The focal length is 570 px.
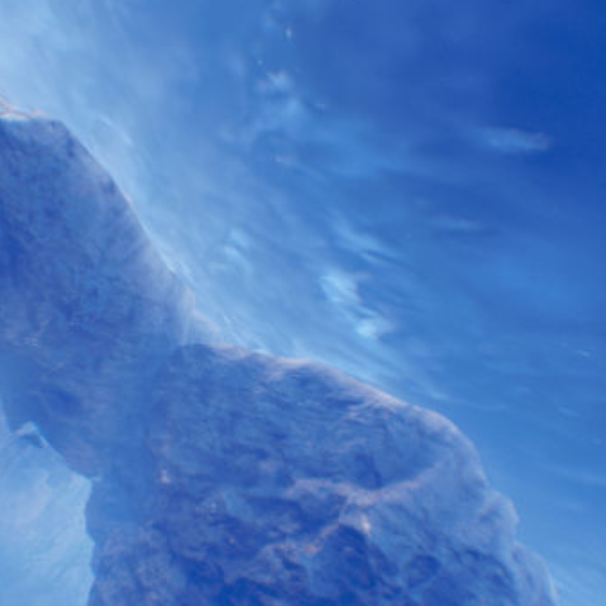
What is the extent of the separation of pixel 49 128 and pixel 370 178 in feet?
19.7

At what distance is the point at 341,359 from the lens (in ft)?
59.2

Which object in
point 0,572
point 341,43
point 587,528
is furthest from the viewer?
point 0,572

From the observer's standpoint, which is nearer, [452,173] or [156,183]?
[452,173]

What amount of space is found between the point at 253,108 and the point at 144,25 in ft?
11.3

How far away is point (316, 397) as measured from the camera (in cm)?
984

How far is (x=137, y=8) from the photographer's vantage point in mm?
12742

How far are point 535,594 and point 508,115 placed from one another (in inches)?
281

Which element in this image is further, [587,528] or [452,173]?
[587,528]

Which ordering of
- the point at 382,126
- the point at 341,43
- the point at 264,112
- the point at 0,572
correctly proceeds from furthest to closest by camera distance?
1. the point at 0,572
2. the point at 264,112
3. the point at 382,126
4. the point at 341,43

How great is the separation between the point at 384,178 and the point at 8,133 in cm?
663

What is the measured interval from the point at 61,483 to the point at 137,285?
10220 mm

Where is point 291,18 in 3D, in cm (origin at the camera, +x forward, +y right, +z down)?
(1005, -29, -476)

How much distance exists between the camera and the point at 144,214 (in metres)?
21.5

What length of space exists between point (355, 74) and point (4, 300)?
6781mm

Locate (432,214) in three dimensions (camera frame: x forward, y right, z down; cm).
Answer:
(1103, 220, -157)

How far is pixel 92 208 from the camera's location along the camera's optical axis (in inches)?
336

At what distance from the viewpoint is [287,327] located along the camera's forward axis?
19.3m

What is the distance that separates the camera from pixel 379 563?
788 centimetres

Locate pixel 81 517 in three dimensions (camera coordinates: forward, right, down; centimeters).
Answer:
(1967, -818, 792)

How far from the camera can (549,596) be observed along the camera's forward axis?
32.3ft

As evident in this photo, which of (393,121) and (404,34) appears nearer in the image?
(404,34)

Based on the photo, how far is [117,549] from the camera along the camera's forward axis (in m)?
10.1
